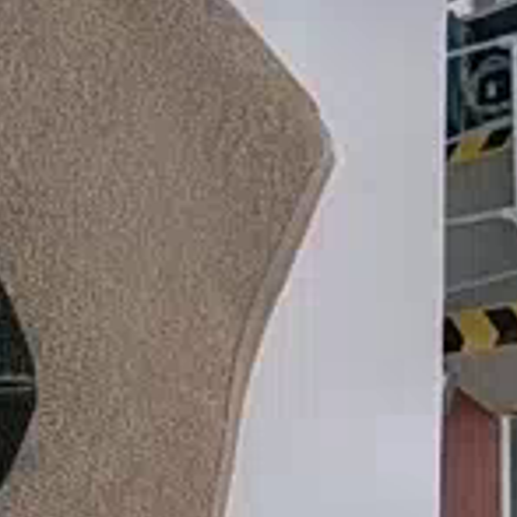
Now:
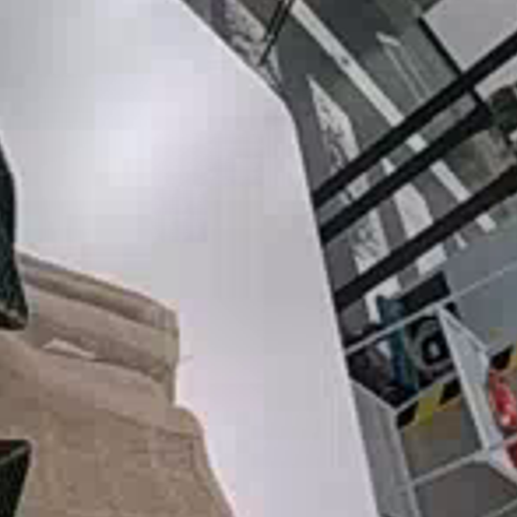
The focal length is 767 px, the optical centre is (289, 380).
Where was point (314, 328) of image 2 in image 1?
[424, 3]
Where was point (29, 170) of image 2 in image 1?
out of view
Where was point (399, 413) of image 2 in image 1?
hidden
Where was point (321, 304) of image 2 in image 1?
out of view
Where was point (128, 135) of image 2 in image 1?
out of view
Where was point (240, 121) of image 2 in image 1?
out of view
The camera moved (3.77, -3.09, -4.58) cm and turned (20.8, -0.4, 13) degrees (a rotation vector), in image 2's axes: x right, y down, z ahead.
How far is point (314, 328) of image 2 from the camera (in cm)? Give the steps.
Match in image 1: (424, 3)
Lens distortion: small
With the camera's turn undone = (424, 3) rotated by (-20.8, 0.4, -13) degrees = (366, 287)
Disparity in x = 366 - 314 = 52 px
Pixels from centre = 366 - 289 = 77 px
Depth = (focal length × move right - pixels from centre × move ahead) / disparity = (767 × 3.77 - 77 × (-4.58)) / 52 = (2891.59 - (-352.66)) / 52 = 3244.25 / 52 = 62.4 cm
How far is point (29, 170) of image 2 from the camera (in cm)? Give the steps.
Match in image 1: out of view, so can't triangulate
Depth by eye ≈ 44.8 cm
